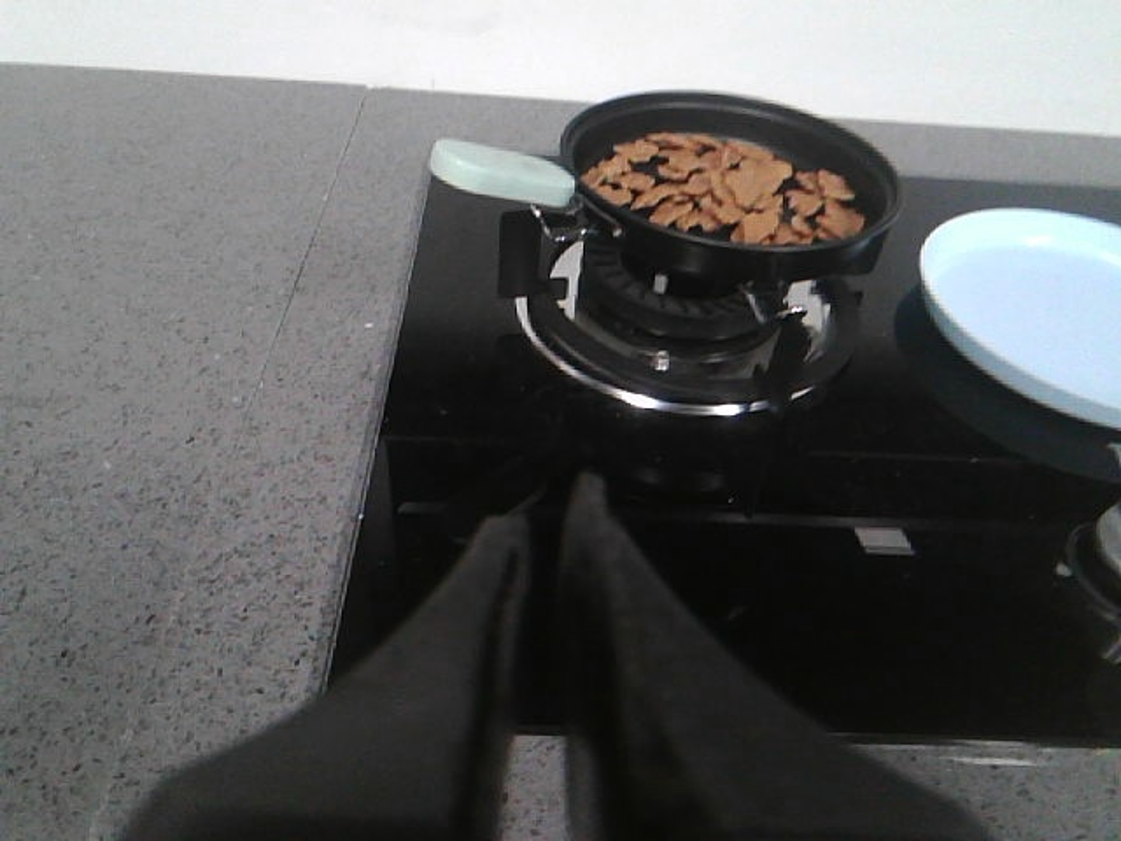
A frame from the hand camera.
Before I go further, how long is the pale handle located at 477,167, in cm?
Around 6.1 centimetres
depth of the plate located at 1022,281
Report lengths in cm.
Around 49.5 centimetres
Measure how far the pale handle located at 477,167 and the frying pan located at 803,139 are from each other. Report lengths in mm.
Around 218 millimetres
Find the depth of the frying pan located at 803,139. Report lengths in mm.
Around 467 millimetres
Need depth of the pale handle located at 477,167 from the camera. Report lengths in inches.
Around 13.0 inches
